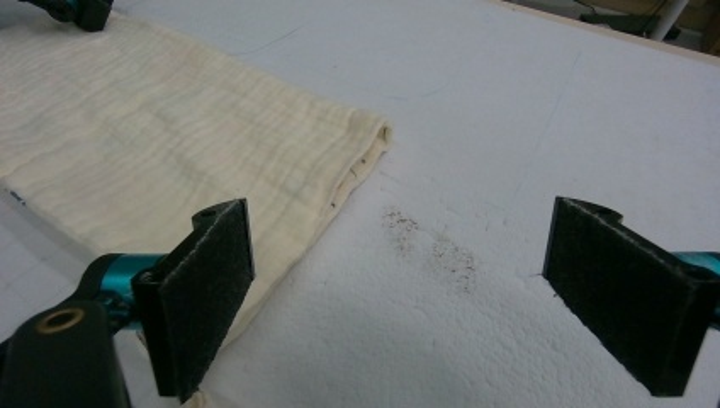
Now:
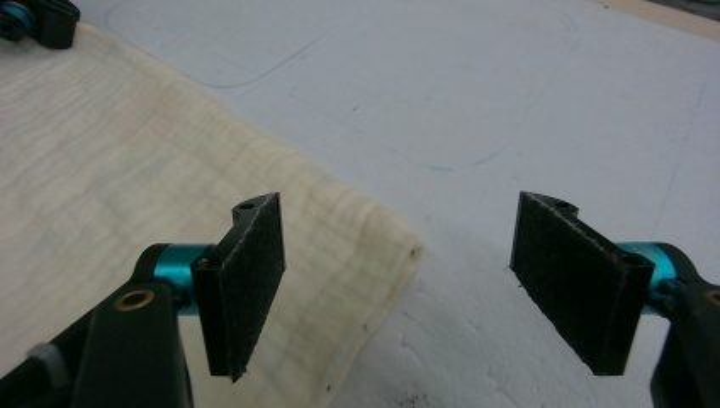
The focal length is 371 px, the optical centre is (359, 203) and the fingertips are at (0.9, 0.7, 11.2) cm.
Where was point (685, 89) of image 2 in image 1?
[566, 56]
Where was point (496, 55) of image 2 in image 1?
[436, 35]
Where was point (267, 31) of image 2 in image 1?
[262, 20]
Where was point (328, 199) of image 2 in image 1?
[324, 106]
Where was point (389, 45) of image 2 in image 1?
[356, 29]
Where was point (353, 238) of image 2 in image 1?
[344, 125]
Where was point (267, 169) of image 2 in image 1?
[278, 92]
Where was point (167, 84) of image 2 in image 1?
[192, 45]
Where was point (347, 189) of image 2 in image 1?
[337, 100]
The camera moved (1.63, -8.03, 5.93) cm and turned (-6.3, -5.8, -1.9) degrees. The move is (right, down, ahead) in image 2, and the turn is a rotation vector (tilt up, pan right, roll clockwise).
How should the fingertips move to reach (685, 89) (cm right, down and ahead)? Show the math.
Same point in image 1: (566, 56)
Lens distortion: small
With the camera's turn undone = (566, 56) rotated by (6.3, 5.8, 1.9) degrees = (638, 3)
Parallax in y = 3 - 89 = -86 px
Pixels from centre = 3 - 203 = -200 px
Depth = (focal length * move down - pixels from centre * move ahead) / parallax = (371 * (-8.03) - (-200) * 5.93) / (-86) = (-2979.13 - (-1186)) / (-86) = -1793.13 / (-86) = 20.9 cm
Right of the camera: about 18.6 cm
Down from the camera: about -6.5 cm
Offset = (right, down, depth) - fingertips = (18.6, -6.5, 20.9) - (0.9, 0.7, 11.2) = (17.7, -7.2, 9.7) cm
Is that point where the fingertips would close? no
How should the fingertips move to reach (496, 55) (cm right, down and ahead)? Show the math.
Same point in image 1: (436, 35)
Lens distortion: small
With the camera's turn undone = (436, 35) rotated by (6.3, 5.8, 1.9) degrees = (489, -19)
Parallax in y = -19 - 55 = -74 px
Pixels from centre = -19 - 203 = -222 px
Depth = (focal length * move down - pixels from centre * move ahead) / parallax = (371 * (-8.03) - (-222) * 5.93) / (-74) = (-2979.13 - (-1316.46)) / (-74) = -1662.67 / (-74) = 22.5 cm
Right of the camera = (x - centre x) * depth / focal length = (496 - 359) * 22.5 / 371 = 8.3 cm
Down from the camera = (y - centre y) * depth / focal length = (55 - 203) * 22.5 / 371 = -9.0 cm
Offset = (right, down, depth) - fingertips = (8.3, -9.0, 22.5) - (0.9, 0.7, 11.2) = (7.4, -9.7, 11.3) cm
Is that point where the fingertips would close? no
